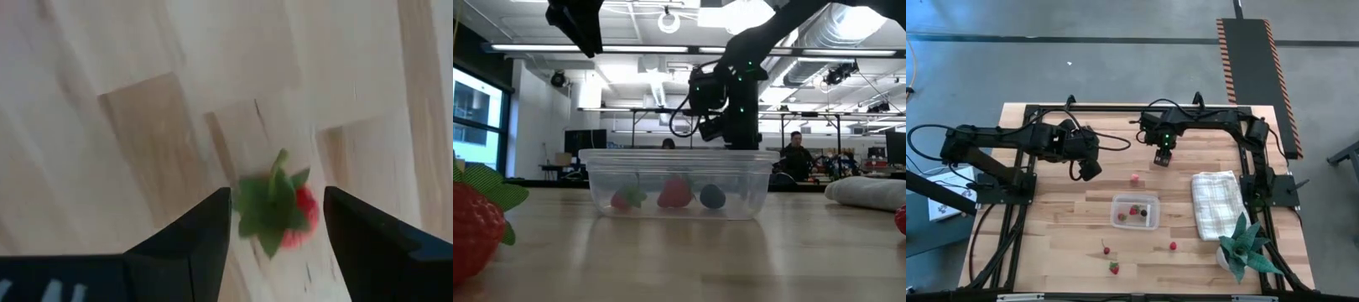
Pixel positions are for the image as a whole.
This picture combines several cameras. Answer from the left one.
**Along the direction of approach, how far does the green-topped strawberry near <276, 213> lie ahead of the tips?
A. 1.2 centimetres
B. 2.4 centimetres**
A

